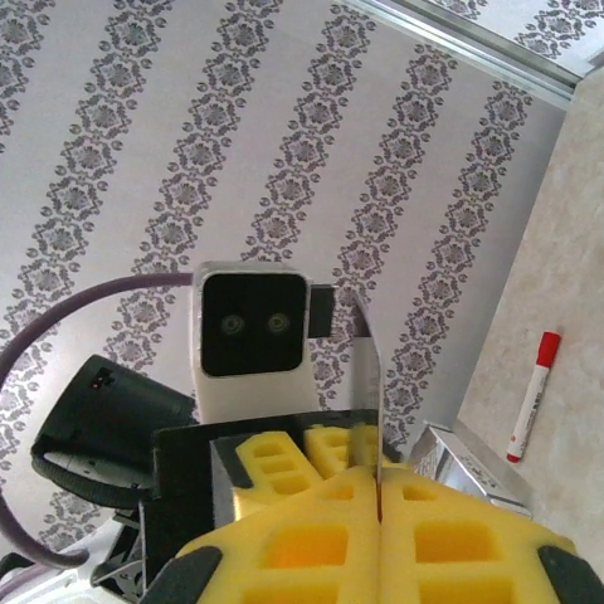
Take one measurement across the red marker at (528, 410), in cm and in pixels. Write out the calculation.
Actual size ~ 14.5 cm
Opposite edges: (513, 461), (553, 332)
Apparent size = sqrt((553 - 513)**2 + (461 - 332)**2) = 135 px
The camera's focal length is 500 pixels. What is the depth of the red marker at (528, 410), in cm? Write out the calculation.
Distance = focal length * actual size / apparent size = 500 * 14.5 / 135 = 53.7 cm
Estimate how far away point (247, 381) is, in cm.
19.9
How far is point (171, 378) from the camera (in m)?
0.690
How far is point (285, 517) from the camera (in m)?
0.071
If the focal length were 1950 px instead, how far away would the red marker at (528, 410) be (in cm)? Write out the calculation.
Distance = focal length * actual size / apparent size = 1950 * 14.5 / 135 = 209.4 cm
